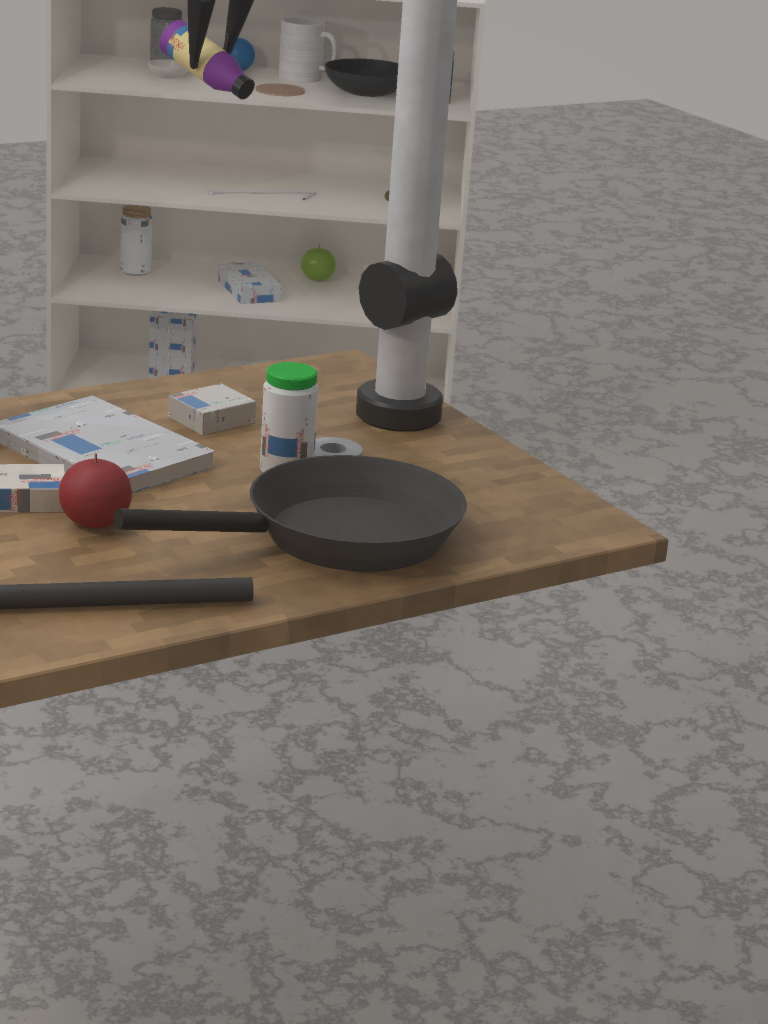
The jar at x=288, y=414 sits 2.3 meters from the camera.
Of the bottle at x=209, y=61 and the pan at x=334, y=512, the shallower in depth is the pan.
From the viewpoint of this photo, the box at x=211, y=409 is 2.4 meters away.
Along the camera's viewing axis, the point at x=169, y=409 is 2.5 meters out.
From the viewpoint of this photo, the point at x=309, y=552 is 2.1 meters away.
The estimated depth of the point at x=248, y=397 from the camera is 2.5 meters.
